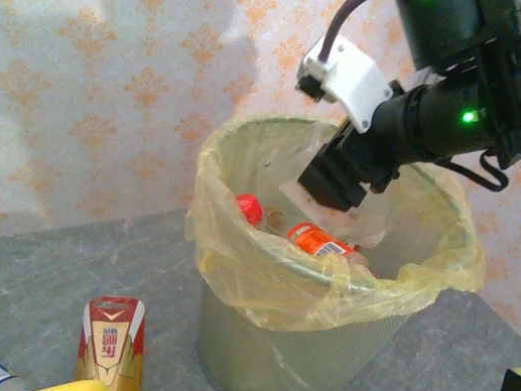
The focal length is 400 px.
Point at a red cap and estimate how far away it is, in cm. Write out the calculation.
Position in the image: (249, 209)
Edges: (243, 193), (259, 222)
Span in pixels = sqrt((259 - 243)^2 + (222 - 193)^2) = 33 px
Physical span: about 2.7 cm
Depth = focal length * physical span / span in pixels = 400 * 2.7 / 33 = 32.7 cm
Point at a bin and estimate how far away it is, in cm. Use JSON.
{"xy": [282, 354], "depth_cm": 37.6}
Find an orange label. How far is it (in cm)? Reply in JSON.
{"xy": [318, 241], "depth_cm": 41.7}
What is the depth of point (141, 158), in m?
0.599
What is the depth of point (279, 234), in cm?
43.6
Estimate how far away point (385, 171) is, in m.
0.350
